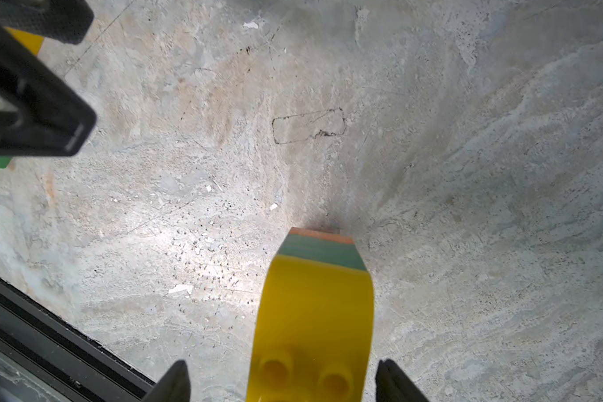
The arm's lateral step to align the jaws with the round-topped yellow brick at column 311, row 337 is 1 centimetre right.
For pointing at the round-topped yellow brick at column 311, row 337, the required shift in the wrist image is up.
